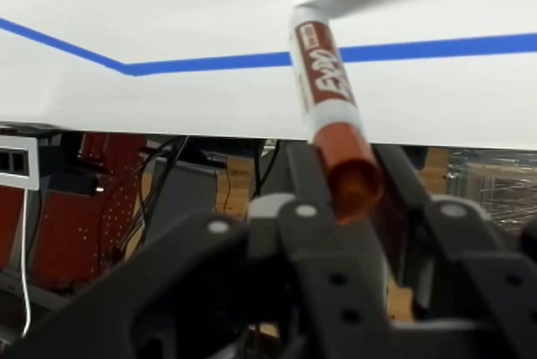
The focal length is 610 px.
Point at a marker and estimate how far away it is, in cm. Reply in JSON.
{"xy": [350, 167], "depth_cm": 15.5}
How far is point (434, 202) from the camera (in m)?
0.129
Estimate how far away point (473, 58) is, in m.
0.280
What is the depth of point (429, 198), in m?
0.133
